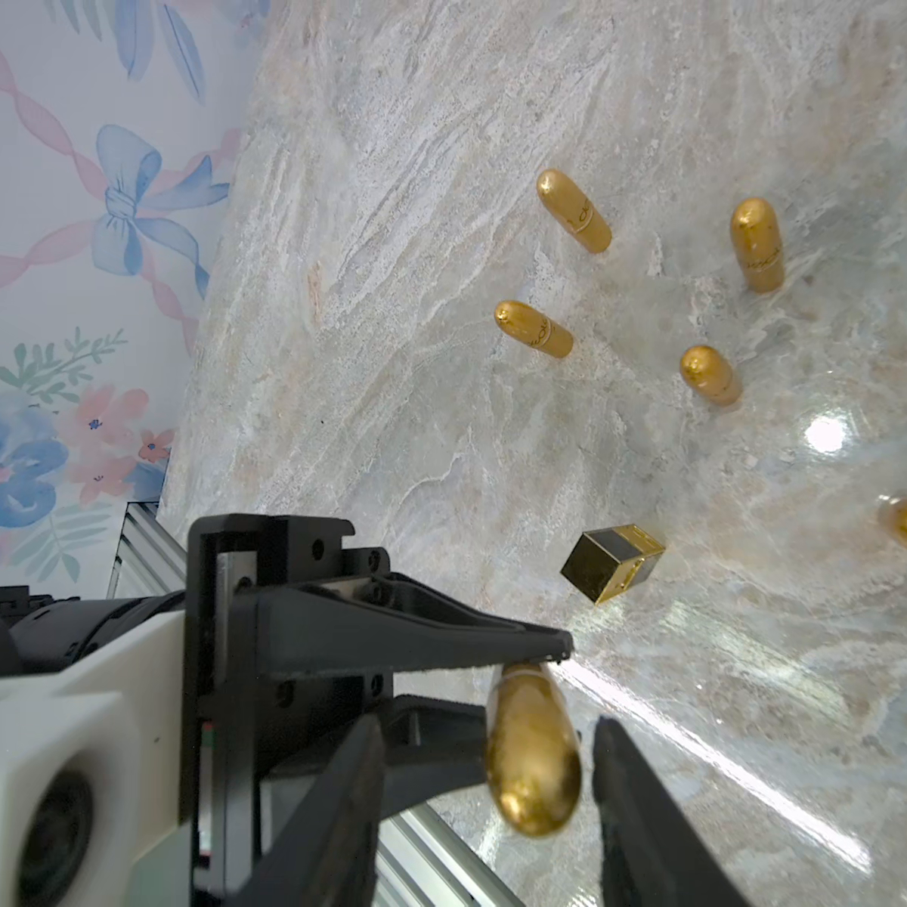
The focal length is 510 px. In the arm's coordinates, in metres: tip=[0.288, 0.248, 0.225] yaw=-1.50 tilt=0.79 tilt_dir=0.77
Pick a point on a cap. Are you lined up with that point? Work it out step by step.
Cap: at (530, 762)
Spot straight below the gripper: (712, 597)
Error right in the image ≈ 0.005 m (measured parallel to the ground, though from here the point appears left of the landing spot)
Error up in the image ≈ -0.003 m
Image right, in the arm's axes = (cos(yaw), sin(yaw)) = (cos(-1.50), sin(-1.50)) = (0.071, -0.997)
Image up, in the arm's axes = (-sin(yaw), cos(yaw)) = (0.997, 0.071)
Move = error right × image right + error up × image up = 0.005 × (0.071, -0.997) + (-0.003) × (0.997, 0.071) = (-0.003, -0.005) m
Target = tip + move = (0.288, 0.248) + (-0.003, -0.005) = (0.285, 0.243) m
Length of the move = √((-0.003)² + (-0.005)²) = 0.006 m
Lined up (within 0.02 m)? 0.006 < 0.02, so yes
